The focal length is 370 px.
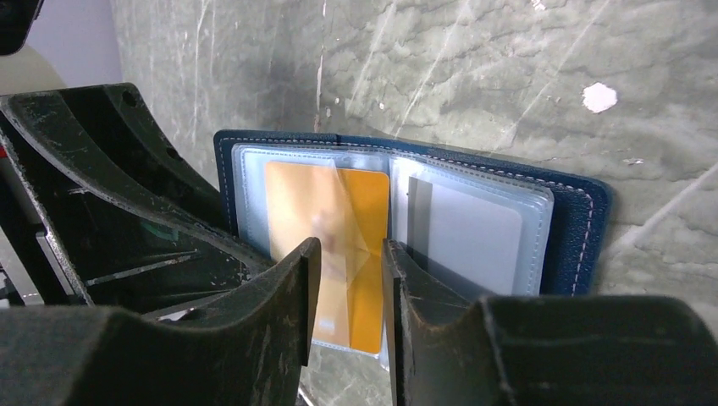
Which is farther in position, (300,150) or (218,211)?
(218,211)

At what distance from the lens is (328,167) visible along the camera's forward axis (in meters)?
0.146

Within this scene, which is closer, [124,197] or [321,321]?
[124,197]

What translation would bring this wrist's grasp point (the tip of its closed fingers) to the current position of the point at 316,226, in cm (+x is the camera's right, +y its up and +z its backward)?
(-1.5, 0.8, -0.7)

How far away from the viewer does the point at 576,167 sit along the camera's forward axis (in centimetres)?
9.5

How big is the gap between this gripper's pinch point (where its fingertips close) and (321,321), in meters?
0.045

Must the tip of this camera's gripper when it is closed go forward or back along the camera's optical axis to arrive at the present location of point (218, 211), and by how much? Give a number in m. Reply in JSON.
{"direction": "forward", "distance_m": 0.029}

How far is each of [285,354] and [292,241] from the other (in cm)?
7.9

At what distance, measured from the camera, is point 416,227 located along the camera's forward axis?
13.6 cm

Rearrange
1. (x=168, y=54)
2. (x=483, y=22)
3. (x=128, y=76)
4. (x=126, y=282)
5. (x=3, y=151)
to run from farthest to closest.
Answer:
(x=128, y=76) > (x=168, y=54) > (x=126, y=282) > (x=3, y=151) > (x=483, y=22)

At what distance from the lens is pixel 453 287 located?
127 mm

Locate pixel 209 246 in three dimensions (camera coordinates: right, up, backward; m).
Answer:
(-0.069, -0.020, -0.161)

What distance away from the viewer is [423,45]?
0.123m

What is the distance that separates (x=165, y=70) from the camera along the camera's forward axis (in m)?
0.363

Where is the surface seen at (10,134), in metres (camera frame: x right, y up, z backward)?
(-0.128, 0.024, -0.131)

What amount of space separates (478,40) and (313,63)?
3.47 inches

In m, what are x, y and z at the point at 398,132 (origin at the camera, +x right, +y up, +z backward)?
(0.012, 0.026, -0.140)

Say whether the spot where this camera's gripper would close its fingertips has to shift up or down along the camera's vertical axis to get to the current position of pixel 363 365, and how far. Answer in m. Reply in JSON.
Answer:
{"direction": "down", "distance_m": 0.068}

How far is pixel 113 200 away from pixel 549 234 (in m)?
0.155

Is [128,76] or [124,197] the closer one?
[124,197]

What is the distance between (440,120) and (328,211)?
5.8 cm

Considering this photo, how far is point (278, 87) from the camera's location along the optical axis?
20.1cm

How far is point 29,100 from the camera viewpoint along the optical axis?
0.438 ft

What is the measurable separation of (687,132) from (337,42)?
12.5 cm

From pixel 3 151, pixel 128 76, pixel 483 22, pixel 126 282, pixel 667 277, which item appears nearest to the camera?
pixel 667 277

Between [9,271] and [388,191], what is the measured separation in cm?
15.6

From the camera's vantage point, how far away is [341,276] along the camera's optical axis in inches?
6.28
